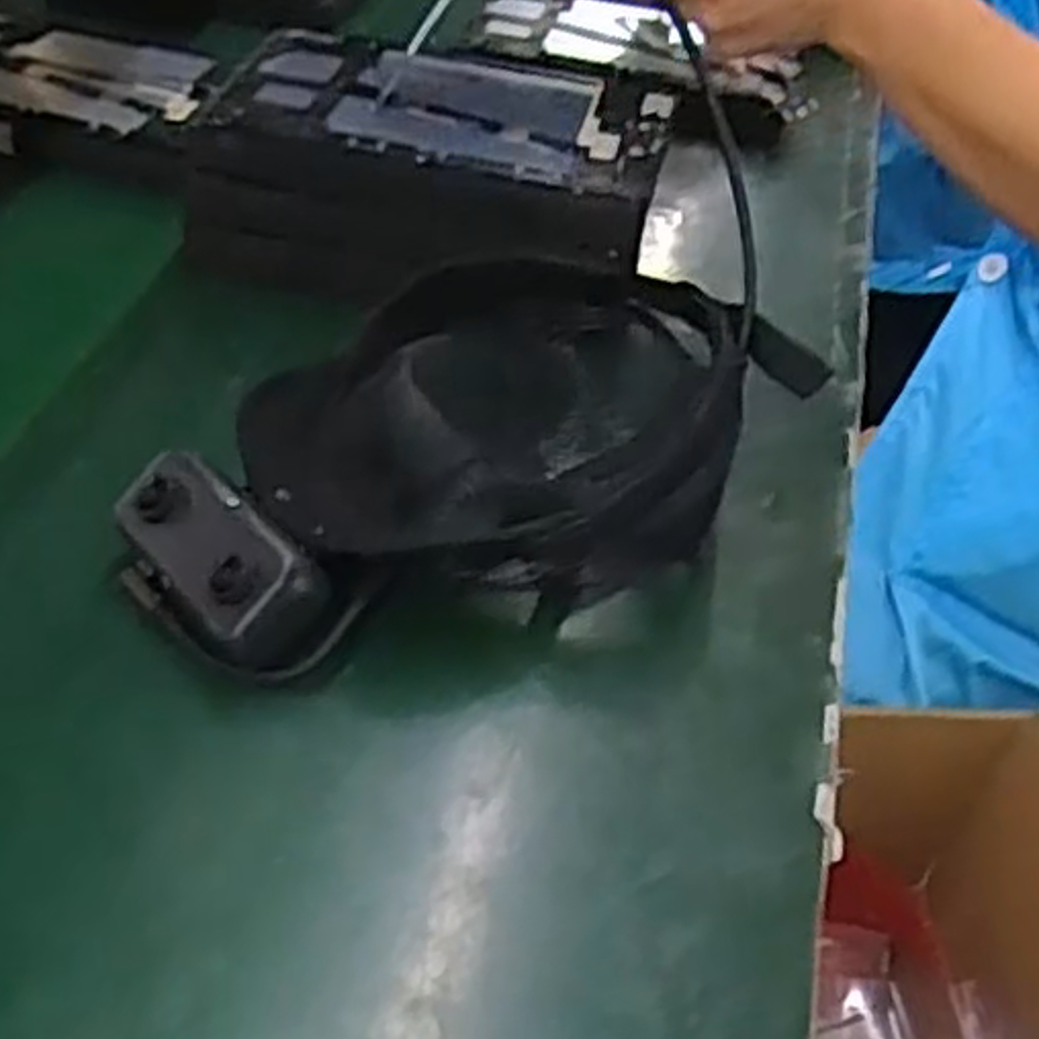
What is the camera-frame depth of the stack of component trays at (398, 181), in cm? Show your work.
Edge pixels: (185, 144), (648, 215)
Physical size across the line of sight ≈ 26.9 cm
Size in the image = √((648 − 185)² + (215 − 144)²) = 468 px
Focal length ≈ 1280 px
Distance from the camera = focal length × physical size / size in the image = 1280 × 26.9 / 468 = 73.6 cm
